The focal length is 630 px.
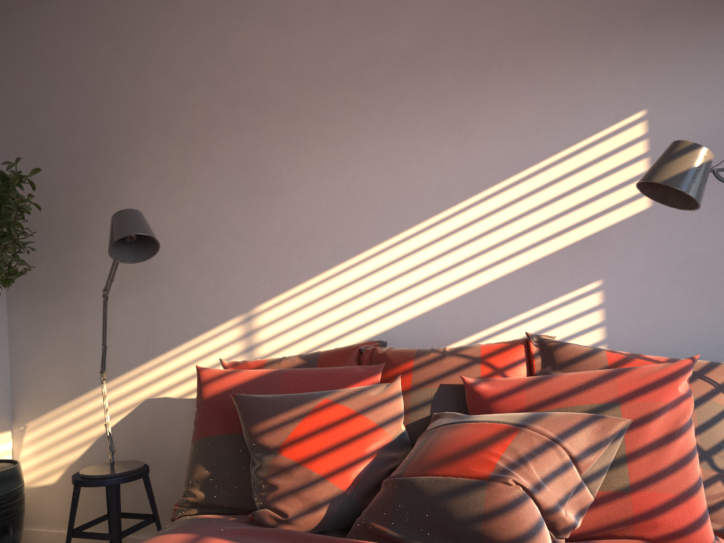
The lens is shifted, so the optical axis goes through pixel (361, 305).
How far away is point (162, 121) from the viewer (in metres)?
3.13

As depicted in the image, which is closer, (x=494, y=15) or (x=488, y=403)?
(x=488, y=403)

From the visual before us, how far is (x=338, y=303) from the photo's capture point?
9.26ft

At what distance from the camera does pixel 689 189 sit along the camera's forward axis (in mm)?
1813

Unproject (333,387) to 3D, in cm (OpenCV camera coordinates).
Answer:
(-11, 30, 233)

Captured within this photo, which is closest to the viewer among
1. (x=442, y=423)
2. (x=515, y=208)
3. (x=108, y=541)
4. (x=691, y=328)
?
(x=442, y=423)

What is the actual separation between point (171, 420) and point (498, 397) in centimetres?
177

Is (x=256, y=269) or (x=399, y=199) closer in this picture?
(x=399, y=199)

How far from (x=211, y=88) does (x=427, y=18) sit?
1.08 metres

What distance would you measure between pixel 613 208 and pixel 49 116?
289cm

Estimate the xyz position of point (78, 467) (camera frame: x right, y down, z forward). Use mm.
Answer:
(-1496, 855, 3308)

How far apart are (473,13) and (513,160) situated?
0.65m

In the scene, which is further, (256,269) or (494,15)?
(256,269)

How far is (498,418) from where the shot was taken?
180 centimetres

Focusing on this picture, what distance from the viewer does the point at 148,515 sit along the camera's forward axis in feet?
9.82

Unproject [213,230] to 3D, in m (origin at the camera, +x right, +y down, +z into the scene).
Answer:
(-0.72, -0.36, 3.04)

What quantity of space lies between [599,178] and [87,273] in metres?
2.54

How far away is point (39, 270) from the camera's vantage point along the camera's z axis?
3.39m

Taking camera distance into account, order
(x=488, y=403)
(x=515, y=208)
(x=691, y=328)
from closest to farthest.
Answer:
1. (x=488, y=403)
2. (x=691, y=328)
3. (x=515, y=208)

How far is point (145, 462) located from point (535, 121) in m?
2.45

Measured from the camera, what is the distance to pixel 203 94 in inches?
120

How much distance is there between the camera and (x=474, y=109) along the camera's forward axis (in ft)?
8.60

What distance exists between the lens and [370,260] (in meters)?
2.77
